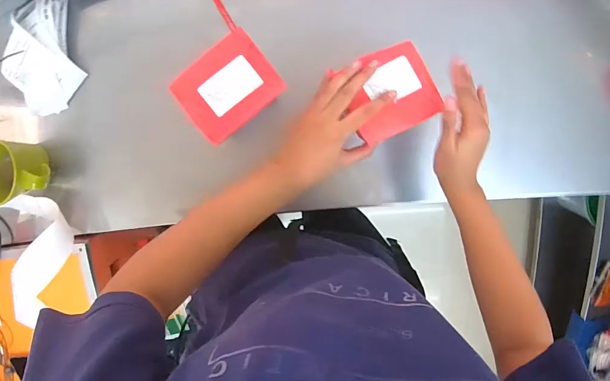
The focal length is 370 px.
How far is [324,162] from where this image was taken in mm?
394

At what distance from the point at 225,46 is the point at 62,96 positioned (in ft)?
0.940

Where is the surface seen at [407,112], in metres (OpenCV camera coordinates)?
(0.112, -0.089, 0.398)

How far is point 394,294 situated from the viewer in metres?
0.296

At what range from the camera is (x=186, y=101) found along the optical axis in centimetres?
38.5

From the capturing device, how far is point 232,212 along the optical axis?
1.249 ft

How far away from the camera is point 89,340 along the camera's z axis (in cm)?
22.5

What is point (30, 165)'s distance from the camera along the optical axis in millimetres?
431

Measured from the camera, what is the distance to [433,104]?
0.399m

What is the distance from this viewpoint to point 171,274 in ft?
1.087

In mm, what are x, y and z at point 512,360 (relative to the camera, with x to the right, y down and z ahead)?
(238, 190, 346)

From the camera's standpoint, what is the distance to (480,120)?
15.11 inches

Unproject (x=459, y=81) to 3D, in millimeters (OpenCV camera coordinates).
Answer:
(169, -127, 379)
